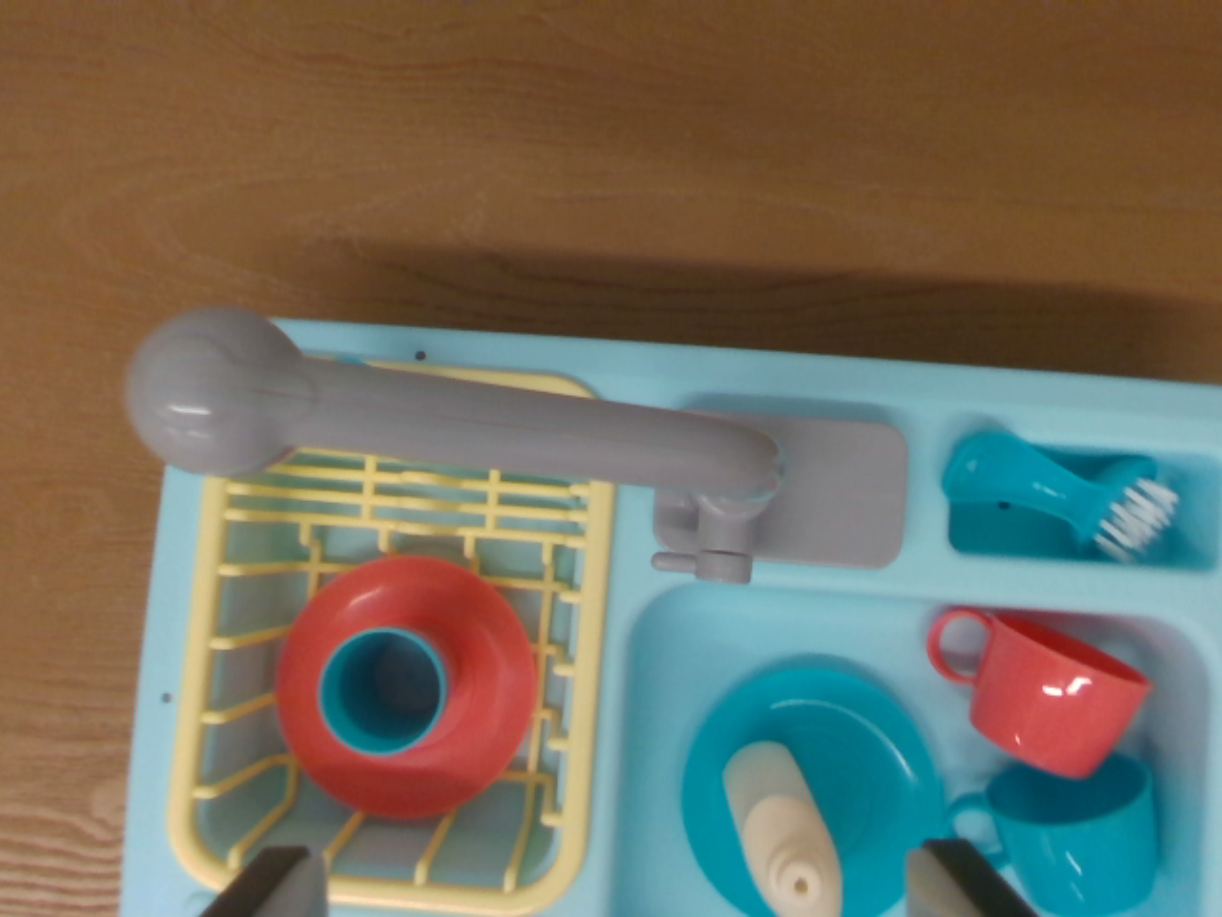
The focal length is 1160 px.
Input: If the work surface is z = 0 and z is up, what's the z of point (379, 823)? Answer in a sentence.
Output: It's 60 mm up.
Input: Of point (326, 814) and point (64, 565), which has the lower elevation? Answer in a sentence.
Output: It's point (64, 565).
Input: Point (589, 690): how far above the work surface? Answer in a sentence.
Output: Its height is 108 mm.
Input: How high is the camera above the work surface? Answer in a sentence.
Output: It's 506 mm up.
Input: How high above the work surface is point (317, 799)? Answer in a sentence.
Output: It's 51 mm up.
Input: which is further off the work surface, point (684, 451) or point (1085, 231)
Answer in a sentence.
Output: Point (684, 451) is higher.
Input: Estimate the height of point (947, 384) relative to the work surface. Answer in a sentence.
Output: Its height is 100 mm.
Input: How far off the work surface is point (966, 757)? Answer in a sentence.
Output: Its height is 41 mm.
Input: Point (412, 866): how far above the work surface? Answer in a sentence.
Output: It's 94 mm up.
